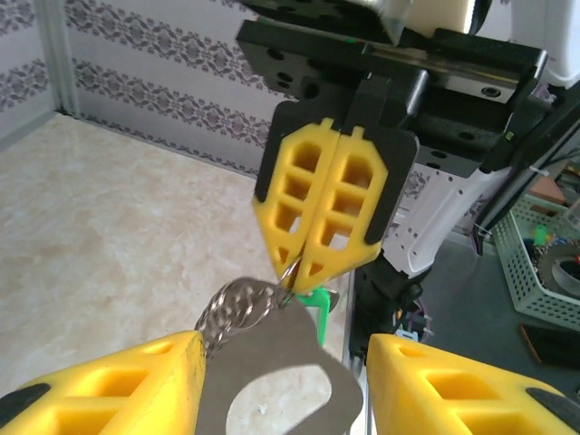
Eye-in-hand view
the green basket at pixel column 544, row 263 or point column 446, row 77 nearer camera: Point column 446, row 77
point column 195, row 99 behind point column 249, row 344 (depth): 66.7cm
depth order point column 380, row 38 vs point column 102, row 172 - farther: Point column 102, row 172
